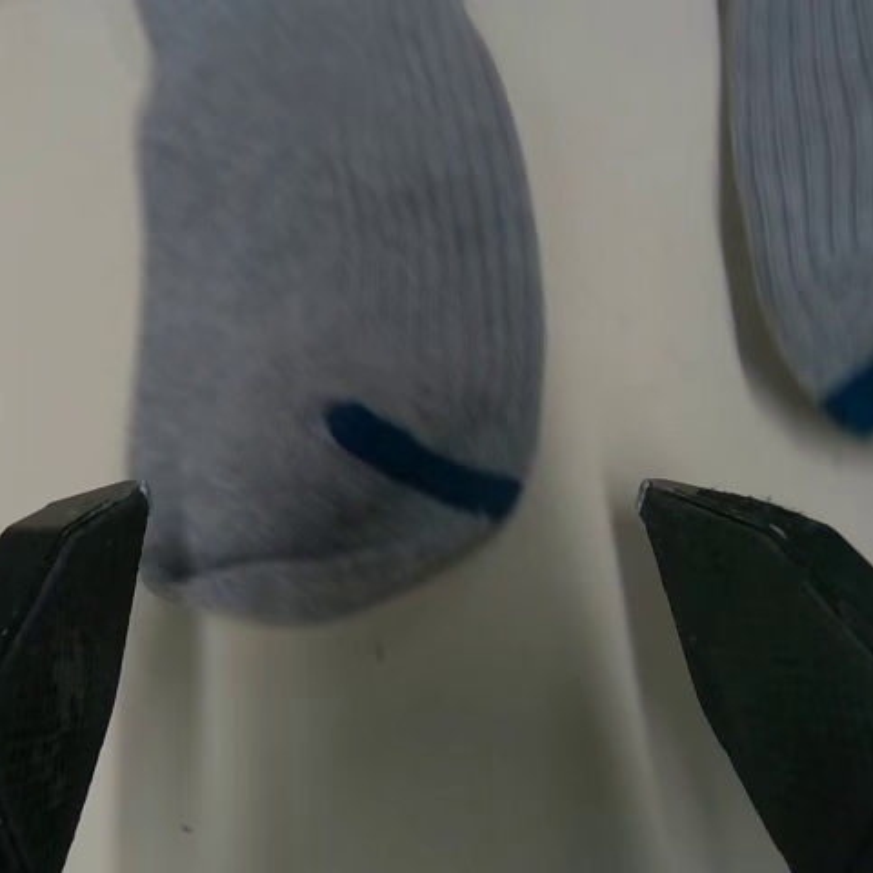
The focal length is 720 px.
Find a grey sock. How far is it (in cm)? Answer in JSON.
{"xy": [342, 317], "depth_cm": 11.8}
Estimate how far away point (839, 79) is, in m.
0.114
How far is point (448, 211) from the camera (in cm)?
12.0
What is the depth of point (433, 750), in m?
0.109
